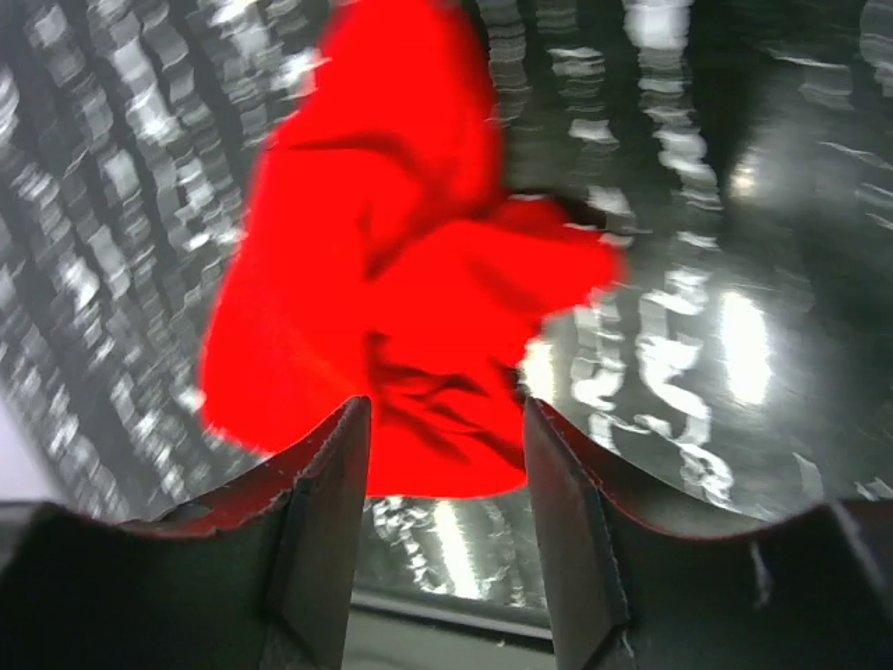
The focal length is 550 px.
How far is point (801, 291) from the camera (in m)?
0.247
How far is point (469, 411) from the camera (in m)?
0.325
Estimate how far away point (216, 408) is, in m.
0.425
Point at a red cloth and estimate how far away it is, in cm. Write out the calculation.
Pixel: (392, 279)
Edge pixels: (254, 185), (548, 314)
Size in pixels = √((548 − 254)² + (314 − 185)²) = 321 px
Actual size ≈ 16.2 cm
Depth = focal length × actual size ÷ size in pixels = 550 × 16.2 ÷ 321 = 27.8 cm
